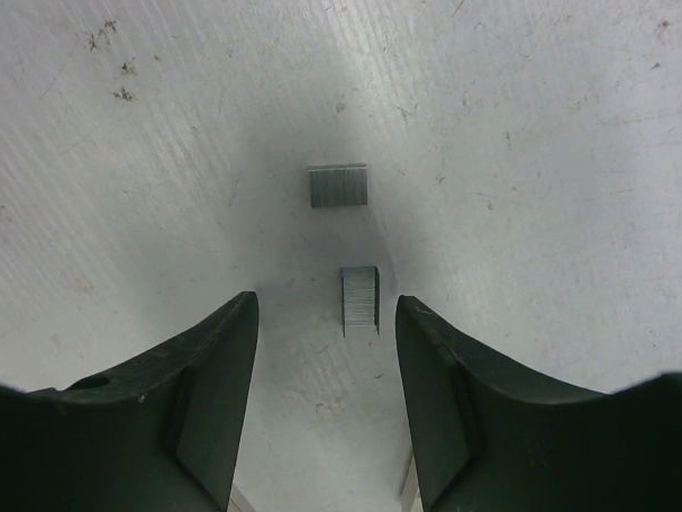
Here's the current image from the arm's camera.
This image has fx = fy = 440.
Depth estimate for pixel (x=483, y=16), please.
129 millimetres.
In three-dimensional space, how far apart are pixel (x=523, y=108) and pixel (x=307, y=479)?
165 millimetres.
Give me the range from the camera to pixel (x=307, y=479).
186 millimetres.
